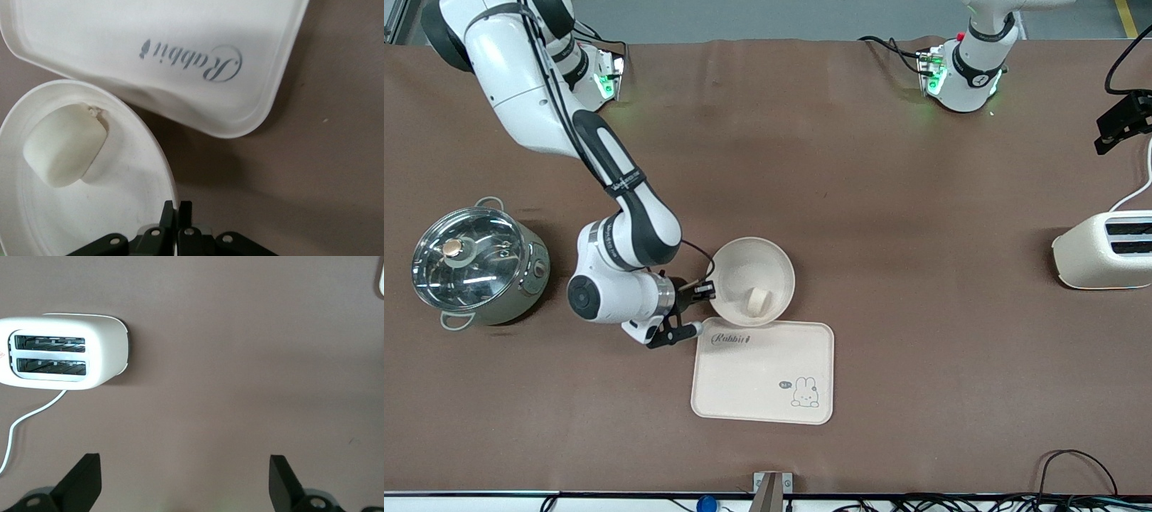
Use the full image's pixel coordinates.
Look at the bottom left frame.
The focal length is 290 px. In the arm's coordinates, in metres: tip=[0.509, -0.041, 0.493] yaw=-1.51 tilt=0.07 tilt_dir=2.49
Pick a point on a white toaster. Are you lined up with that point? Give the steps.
White toaster: pixel (55, 353)
Going straight down, the gripper lands at: (208, 359)
Error right in the image ≈ -0.274 m
Error up in the image ≈ 0.035 m
Image right, in the arm's axes = (cos(yaw), sin(yaw)) = (cos(-1.51), sin(-1.51)) = (0.061, -0.998)
Image up, in the arm's axes = (-sin(yaw), cos(yaw)) = (0.998, 0.061)
Move = error right · image right + error up · image up = -0.274 · (0.061, -0.998) + 0.035 · (0.998, 0.061) = (0.018, 0.276) m
Goal = tip + move = (0.509, -0.041) + (0.018, 0.276) = (0.527, 0.235) m
Length of the move = √(0.018² + 0.276²) = 0.277 m
Lined up (within 0.02 m)? 0.277 ≥ 0.02, so no
